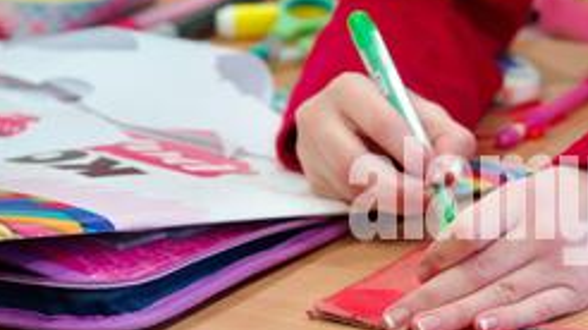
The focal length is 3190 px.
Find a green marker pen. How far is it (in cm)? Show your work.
Position in the image: (395, 94)
Endpoints: (354, 13), (452, 221)
Apparent size = sqrt((452 - 354)^2 + (221 - 13)^2) = 230 px
Actual size ≈ 13.0 cm
Distance = focal length * actual size / apparent size = 3190 * 13.0 / 230 = 180.3 cm
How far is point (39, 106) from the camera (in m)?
1.882
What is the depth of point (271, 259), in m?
1.715
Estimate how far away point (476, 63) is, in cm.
198.1
